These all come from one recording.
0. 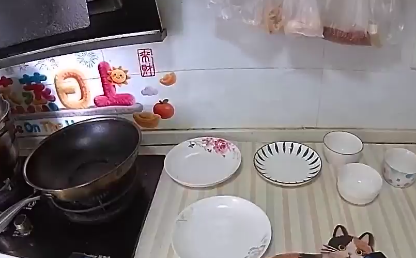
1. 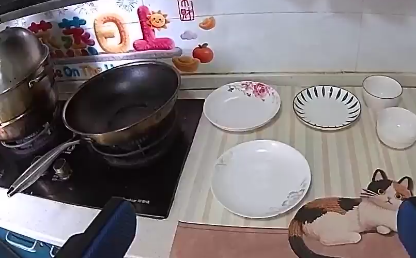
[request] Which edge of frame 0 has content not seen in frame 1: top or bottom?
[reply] Top.
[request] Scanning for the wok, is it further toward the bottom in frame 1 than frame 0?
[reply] No.
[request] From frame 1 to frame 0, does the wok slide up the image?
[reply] No.
